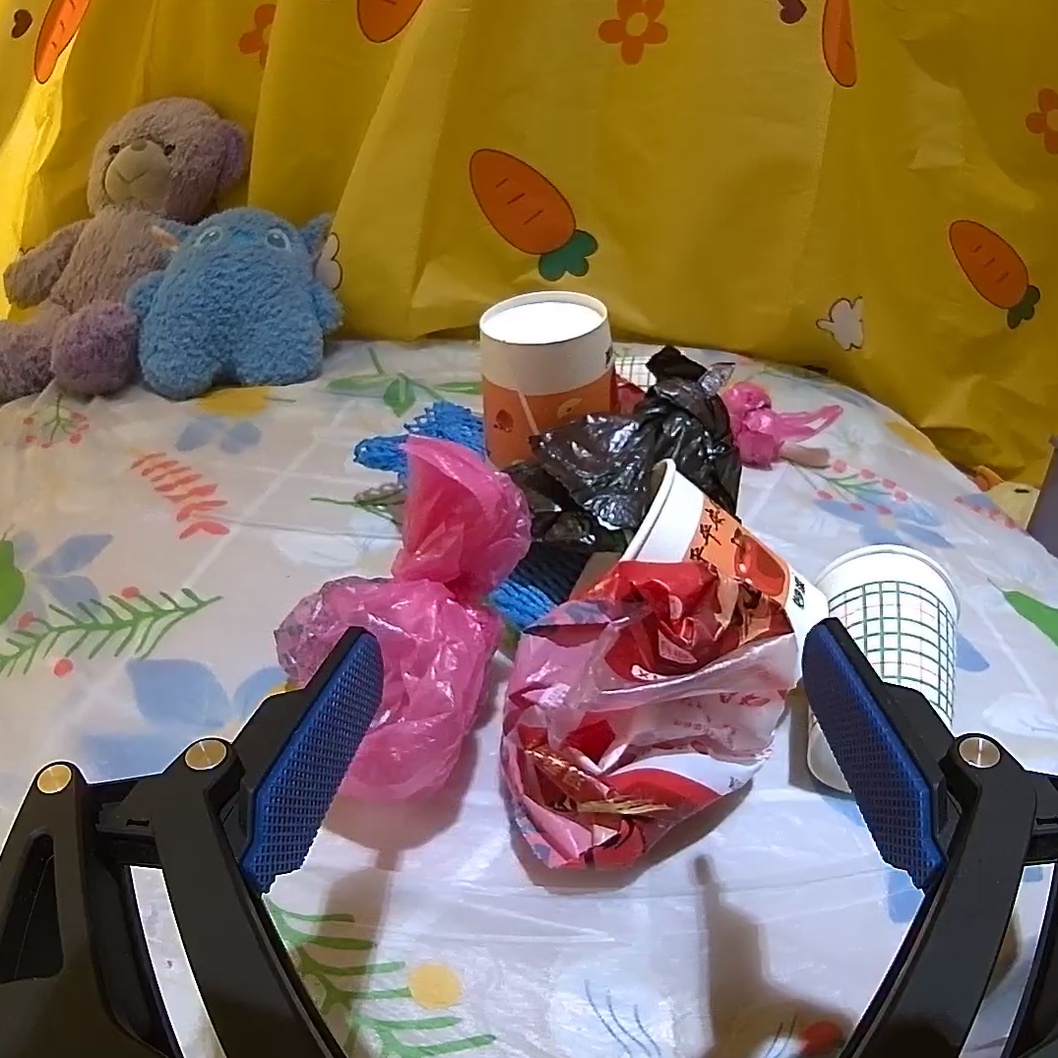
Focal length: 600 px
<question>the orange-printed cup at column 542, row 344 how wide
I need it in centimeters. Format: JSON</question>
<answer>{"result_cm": 5.3}</answer>
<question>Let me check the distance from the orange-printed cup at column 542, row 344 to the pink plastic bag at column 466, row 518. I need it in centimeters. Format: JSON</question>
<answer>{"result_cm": 8.3}</answer>
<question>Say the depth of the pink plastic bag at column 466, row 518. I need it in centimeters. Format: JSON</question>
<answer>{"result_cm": 17.2}</answer>
